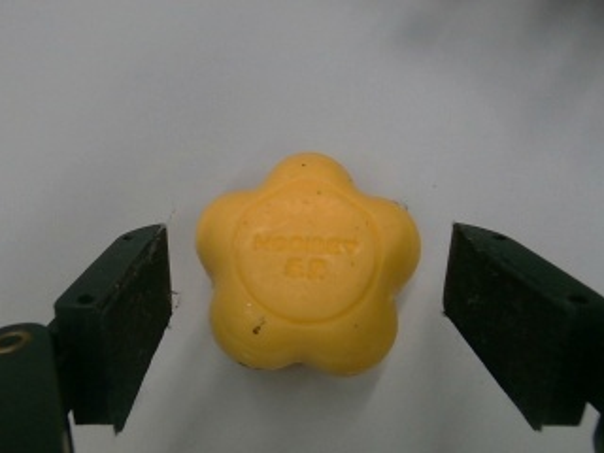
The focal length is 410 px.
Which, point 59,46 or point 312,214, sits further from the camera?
point 59,46

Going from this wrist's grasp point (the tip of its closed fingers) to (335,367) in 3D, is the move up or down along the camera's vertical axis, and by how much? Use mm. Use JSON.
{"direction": "down", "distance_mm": 28}

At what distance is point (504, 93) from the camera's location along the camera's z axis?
165 mm

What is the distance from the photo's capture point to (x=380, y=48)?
0.565ft

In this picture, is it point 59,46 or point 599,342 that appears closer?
point 599,342

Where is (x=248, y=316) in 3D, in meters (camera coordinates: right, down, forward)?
(-0.014, 0.023, 0.103)

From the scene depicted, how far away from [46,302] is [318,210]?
0.10 m

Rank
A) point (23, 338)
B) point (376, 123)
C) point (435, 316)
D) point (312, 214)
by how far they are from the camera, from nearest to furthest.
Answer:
point (23, 338) → point (312, 214) → point (435, 316) → point (376, 123)

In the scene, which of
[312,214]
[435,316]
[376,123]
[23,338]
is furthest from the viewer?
[376,123]

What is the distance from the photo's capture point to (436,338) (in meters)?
0.14

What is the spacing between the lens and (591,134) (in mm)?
160

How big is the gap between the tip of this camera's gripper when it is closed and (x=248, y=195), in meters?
0.02

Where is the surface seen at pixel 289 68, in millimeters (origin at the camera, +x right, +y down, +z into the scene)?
(-5, -65, 168)

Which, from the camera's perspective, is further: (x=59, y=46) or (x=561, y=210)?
(x=59, y=46)

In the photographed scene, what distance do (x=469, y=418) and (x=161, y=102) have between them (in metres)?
0.16

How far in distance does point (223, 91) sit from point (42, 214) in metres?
0.09

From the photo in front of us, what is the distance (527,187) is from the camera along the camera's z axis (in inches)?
6.00

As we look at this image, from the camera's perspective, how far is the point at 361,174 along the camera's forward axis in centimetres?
15.3

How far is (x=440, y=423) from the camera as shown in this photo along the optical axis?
0.13m

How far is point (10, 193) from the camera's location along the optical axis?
148 millimetres

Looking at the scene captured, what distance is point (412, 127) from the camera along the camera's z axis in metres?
0.16

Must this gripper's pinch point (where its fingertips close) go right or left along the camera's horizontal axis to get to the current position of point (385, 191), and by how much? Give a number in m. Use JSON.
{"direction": "right", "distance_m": 0.031}

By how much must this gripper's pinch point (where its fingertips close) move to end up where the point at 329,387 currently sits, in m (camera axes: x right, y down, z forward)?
(0.009, 0.043, 0.015)

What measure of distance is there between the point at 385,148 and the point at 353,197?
49mm

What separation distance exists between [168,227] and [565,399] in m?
0.12

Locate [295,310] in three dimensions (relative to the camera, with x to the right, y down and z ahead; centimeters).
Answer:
(-0.2, 2.1, 10.4)

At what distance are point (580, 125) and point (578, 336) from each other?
0.12 metres
